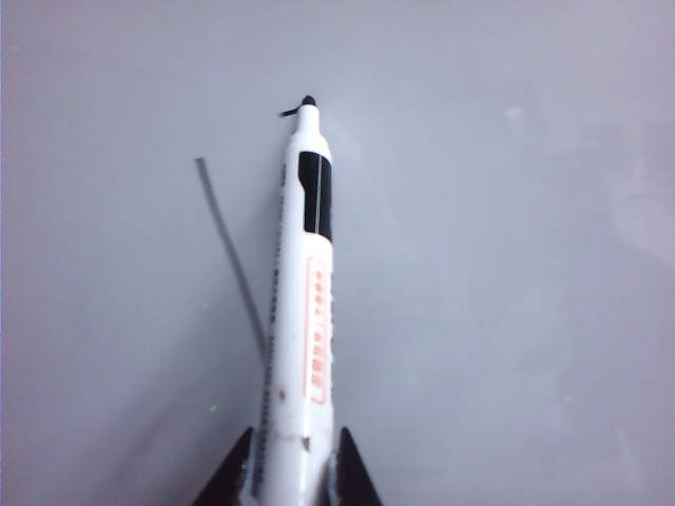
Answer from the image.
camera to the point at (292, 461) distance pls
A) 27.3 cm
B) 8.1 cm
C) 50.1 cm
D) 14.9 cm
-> B)
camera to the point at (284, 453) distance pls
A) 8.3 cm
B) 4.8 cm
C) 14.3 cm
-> A)
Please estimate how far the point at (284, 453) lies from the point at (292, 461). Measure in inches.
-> 0.1 in
